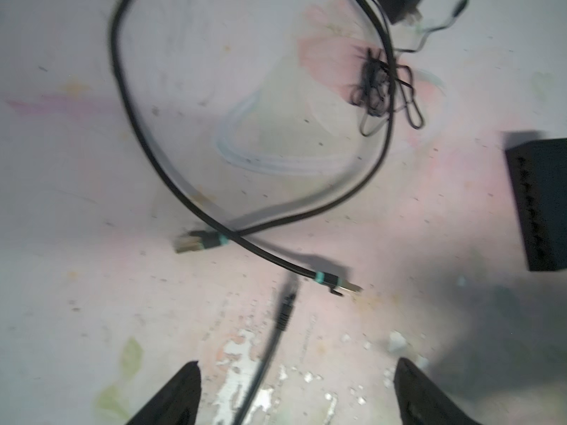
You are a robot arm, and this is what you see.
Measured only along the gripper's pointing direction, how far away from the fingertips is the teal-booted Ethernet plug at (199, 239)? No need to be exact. 120 mm.
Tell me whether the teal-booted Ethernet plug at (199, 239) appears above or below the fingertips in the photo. Above.
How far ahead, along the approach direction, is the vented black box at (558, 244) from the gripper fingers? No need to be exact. 166 mm.
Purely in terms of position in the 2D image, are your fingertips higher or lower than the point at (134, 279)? Lower.
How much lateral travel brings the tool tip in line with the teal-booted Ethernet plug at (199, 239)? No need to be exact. Left: 80 mm.
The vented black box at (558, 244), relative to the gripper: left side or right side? Right.
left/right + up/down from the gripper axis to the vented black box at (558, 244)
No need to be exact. Right: 295 mm, then down: 41 mm.
